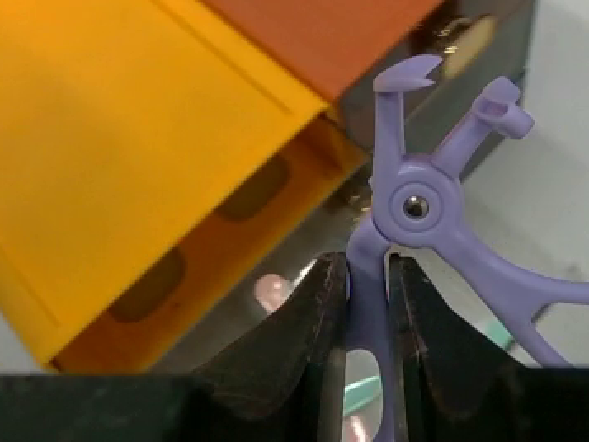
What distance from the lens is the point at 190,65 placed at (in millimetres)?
322

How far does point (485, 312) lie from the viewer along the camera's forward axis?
468 mm

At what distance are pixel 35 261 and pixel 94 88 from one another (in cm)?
9.0

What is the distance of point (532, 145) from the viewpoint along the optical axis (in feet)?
1.677

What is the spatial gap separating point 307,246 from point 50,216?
0.144 meters

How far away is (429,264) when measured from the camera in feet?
1.609

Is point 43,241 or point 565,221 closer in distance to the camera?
point 43,241

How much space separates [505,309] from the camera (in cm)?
14.8

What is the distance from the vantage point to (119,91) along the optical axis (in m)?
0.325

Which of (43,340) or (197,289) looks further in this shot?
(197,289)

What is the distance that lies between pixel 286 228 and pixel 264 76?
0.276ft

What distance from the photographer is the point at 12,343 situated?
548 millimetres

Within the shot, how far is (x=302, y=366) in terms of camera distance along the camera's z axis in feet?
0.274

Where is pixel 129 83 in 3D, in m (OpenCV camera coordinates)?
(-0.080, -0.068, 0.326)

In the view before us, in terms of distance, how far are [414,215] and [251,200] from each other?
222 millimetres

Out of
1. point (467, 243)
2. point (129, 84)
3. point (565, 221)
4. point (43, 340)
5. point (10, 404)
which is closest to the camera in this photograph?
point (10, 404)

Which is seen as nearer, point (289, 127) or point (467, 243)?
point (467, 243)

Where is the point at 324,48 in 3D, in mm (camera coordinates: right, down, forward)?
(14, -82, 306)

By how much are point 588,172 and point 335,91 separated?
0.955 feet

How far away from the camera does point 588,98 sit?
516 mm

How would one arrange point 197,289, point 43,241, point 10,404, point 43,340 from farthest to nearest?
point 197,289, point 43,241, point 43,340, point 10,404

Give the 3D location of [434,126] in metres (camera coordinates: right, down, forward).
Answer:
(0.088, -0.060, 0.399)

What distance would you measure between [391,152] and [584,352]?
37.1 centimetres
